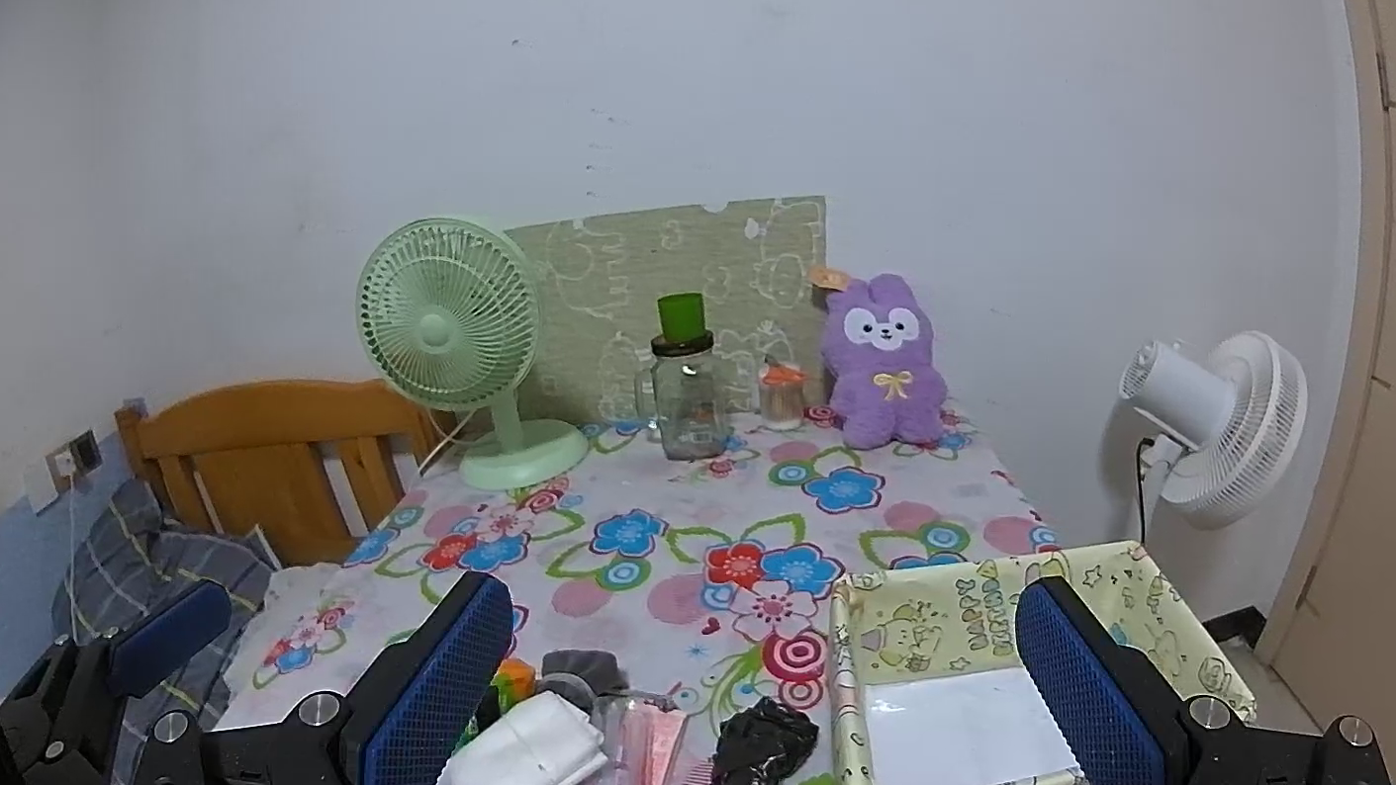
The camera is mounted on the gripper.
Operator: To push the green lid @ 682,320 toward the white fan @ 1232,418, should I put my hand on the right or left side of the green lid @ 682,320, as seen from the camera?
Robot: Left
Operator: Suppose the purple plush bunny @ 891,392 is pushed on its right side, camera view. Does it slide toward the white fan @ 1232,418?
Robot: No
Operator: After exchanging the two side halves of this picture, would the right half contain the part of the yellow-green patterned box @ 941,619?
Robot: No
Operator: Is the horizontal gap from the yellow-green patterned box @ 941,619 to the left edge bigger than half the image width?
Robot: Yes
